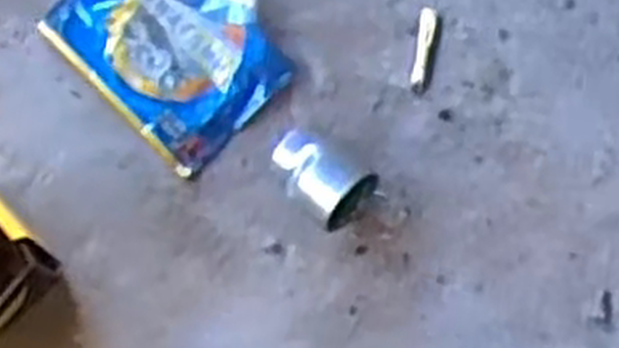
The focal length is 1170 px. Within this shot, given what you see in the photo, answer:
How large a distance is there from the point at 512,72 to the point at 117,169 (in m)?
0.215

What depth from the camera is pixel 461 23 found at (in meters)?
0.631

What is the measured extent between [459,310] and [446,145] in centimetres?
8.7

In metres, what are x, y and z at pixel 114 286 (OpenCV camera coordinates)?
(-0.099, 0.057, 0.593)

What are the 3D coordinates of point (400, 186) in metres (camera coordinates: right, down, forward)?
(0.047, 0.007, 0.605)

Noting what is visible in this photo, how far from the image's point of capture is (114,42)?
62.1cm

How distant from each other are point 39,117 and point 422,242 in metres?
0.213

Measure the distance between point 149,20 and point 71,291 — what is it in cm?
15.1

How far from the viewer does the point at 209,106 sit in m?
0.614

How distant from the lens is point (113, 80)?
61.7 cm

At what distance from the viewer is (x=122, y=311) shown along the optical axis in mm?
589

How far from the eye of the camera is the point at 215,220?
0.600m

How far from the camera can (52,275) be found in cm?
58.4

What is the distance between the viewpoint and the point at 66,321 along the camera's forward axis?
58.3 centimetres

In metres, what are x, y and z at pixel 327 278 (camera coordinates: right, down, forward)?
(0.009, 0.053, 0.592)

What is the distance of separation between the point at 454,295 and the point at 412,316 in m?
0.023

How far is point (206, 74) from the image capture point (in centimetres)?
61.8

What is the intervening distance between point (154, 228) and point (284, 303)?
78 millimetres
